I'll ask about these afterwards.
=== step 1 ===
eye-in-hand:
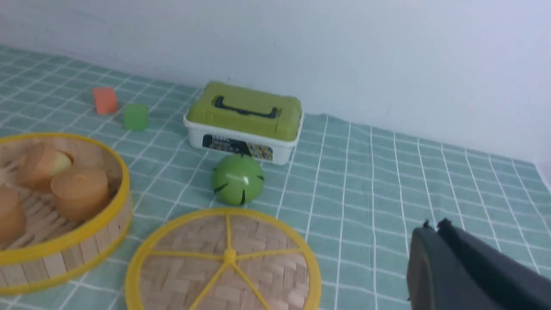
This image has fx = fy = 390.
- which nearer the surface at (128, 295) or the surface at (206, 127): the surface at (128, 295)
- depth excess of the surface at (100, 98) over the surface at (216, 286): 27 cm
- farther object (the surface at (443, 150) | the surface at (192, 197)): the surface at (443, 150)
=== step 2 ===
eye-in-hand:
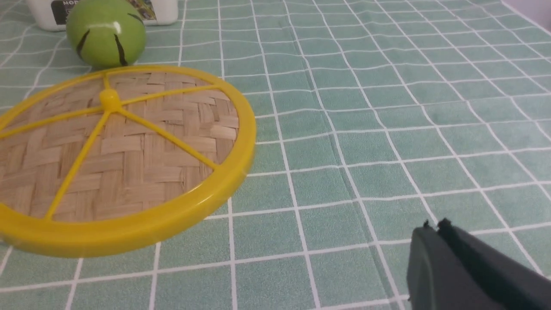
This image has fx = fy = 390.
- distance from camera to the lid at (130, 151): 26 cm
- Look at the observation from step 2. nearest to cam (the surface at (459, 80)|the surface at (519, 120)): the surface at (519, 120)
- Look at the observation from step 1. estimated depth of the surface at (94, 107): 70 cm
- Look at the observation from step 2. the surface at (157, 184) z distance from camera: 24 cm
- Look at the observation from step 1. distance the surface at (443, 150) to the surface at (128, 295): 59 cm
